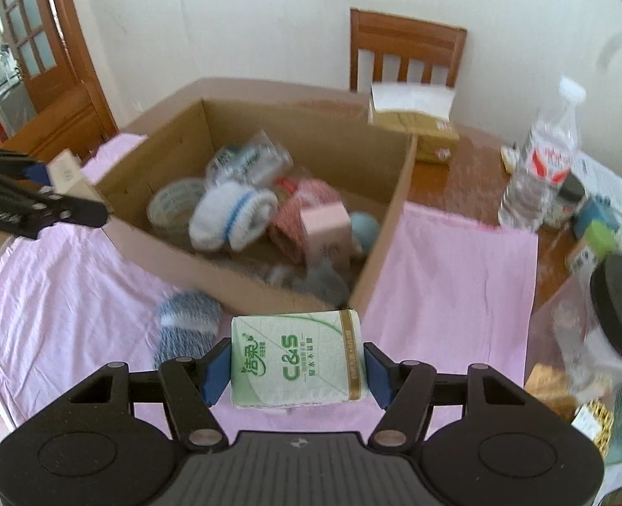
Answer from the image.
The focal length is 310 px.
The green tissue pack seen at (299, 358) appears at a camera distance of 12.4 cm.
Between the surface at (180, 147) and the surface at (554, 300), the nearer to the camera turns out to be the surface at (554, 300).
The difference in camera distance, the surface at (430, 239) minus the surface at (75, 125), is -19.3 cm.
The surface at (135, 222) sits 34.4 cm from the camera.
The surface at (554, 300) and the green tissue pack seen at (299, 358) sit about 25.2 cm from each other.
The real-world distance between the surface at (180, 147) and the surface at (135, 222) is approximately 11.8 cm.
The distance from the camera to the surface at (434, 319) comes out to 29.0 cm.
